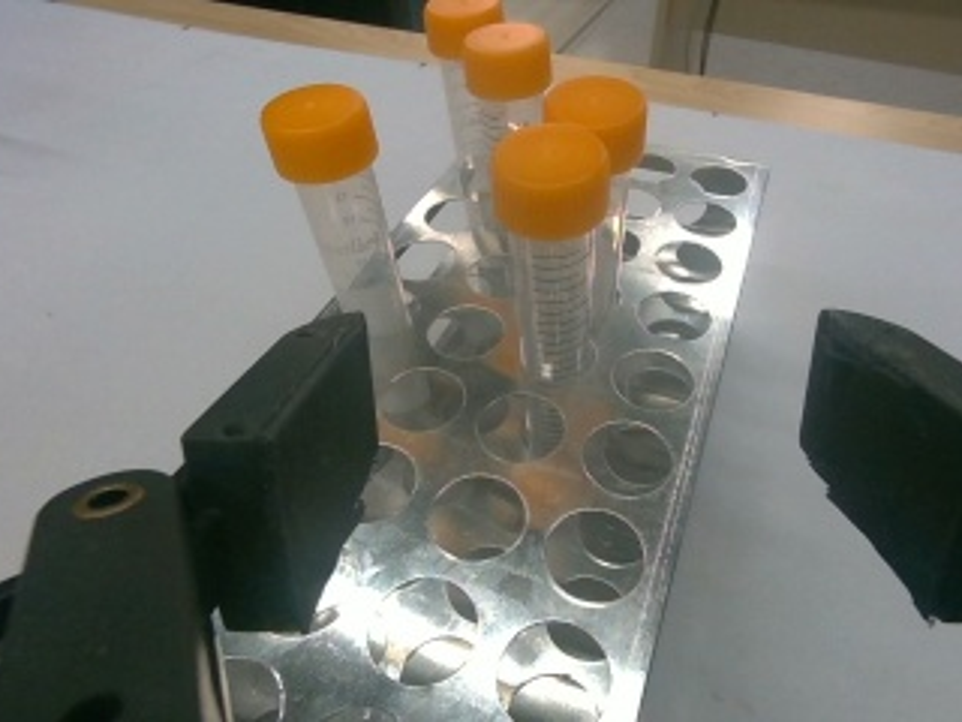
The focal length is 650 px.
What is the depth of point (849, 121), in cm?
43.7
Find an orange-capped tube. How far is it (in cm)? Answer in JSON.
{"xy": [551, 163], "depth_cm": 11.0}
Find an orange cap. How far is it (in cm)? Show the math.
Pixel: (317, 121)
Edges: (267, 146), (372, 120)
Size in the image = sqrt((372 - 267)^2 + (146 - 120)^2) = 108 px
Physical size: about 2.0 cm
Depth = focal length * physical size / size in the image = 650 * 2.0 / 108 = 12.0 cm
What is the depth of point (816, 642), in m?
0.184
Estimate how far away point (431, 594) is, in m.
0.117
